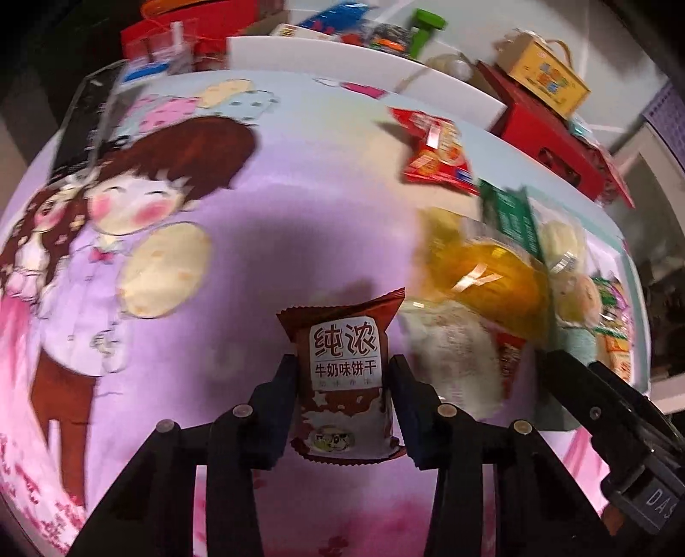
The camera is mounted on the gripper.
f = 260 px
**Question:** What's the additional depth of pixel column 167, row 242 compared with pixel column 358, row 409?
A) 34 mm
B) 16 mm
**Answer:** A

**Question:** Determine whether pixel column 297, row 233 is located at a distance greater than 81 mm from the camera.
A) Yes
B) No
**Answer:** A

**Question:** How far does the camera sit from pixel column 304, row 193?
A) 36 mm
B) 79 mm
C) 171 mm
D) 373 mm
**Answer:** C

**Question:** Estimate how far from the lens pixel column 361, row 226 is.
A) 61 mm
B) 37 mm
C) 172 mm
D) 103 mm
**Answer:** C

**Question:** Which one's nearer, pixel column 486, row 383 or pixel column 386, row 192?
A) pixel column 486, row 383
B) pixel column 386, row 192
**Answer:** A

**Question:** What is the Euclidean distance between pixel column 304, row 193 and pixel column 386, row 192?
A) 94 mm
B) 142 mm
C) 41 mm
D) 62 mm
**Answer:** D

